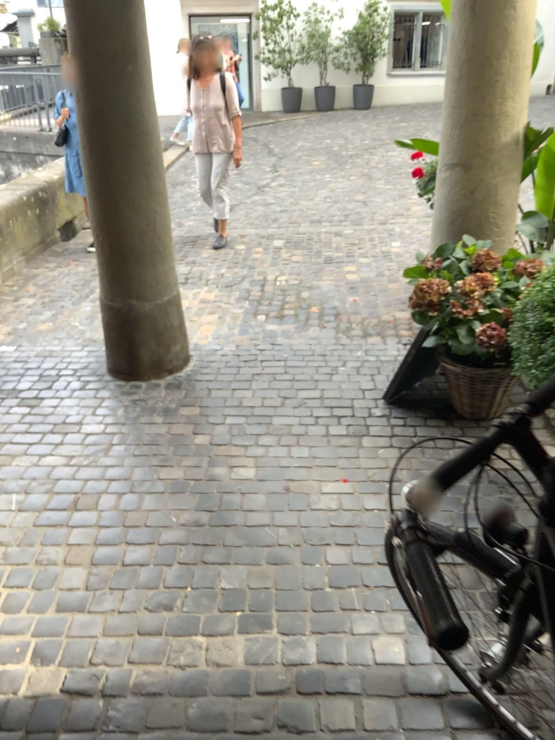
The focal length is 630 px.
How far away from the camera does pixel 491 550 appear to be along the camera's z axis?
1103mm

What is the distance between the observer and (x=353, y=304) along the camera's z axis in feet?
13.9

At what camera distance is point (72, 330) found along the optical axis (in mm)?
4060

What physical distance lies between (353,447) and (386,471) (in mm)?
222

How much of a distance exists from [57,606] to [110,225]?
1.78m

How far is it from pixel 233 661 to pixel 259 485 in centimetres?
80

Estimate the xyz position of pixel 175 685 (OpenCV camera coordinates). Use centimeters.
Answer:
(-27, 82, 165)

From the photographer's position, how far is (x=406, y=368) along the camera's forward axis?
116 inches

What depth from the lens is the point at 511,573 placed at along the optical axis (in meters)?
1.08

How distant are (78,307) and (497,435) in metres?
4.03

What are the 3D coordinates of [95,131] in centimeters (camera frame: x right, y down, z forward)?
(-81, -107, 279)

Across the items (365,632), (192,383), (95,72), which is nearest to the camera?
(365,632)

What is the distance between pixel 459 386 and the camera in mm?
2771

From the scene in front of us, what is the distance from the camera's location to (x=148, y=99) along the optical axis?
112 inches

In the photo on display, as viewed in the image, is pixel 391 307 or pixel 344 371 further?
pixel 391 307

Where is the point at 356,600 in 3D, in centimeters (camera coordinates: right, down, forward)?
(24, 69, 189)

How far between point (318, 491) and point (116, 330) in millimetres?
1478

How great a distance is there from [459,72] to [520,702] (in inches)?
93.7

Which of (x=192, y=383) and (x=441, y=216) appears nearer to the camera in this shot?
(x=441, y=216)

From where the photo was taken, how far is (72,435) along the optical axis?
2.81 meters

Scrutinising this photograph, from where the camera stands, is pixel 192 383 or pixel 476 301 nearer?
pixel 476 301

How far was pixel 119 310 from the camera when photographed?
3.19 meters

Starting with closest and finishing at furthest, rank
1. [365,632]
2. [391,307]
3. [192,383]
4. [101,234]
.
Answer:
[365,632], [101,234], [192,383], [391,307]
